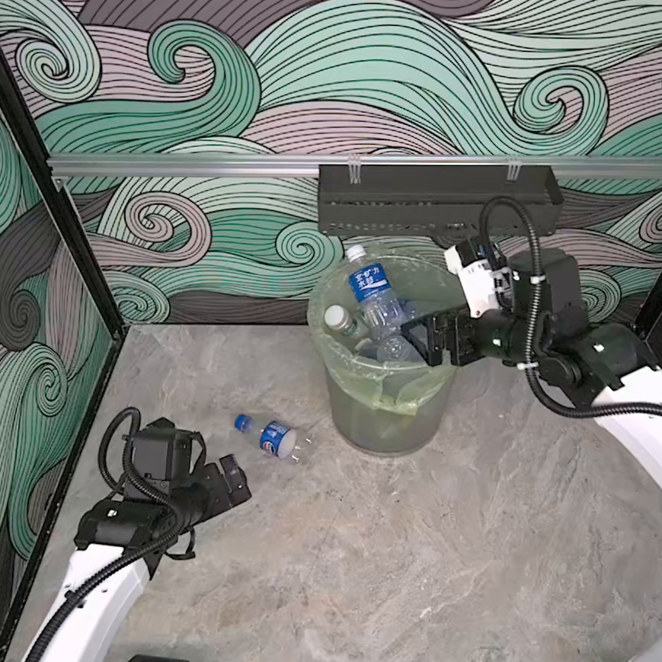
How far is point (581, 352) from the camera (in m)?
0.520
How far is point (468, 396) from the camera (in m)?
1.119
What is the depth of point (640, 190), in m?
1.021
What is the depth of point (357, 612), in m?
0.845
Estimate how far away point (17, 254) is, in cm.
92.4
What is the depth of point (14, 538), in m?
0.914
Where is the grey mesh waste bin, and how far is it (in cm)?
(367, 425), 96.5 cm
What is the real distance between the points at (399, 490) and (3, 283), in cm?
73.7
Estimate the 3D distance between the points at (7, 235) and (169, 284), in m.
0.335
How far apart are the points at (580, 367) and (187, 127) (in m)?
0.768
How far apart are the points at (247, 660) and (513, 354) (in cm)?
57.7
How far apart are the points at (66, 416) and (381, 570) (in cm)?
67.7
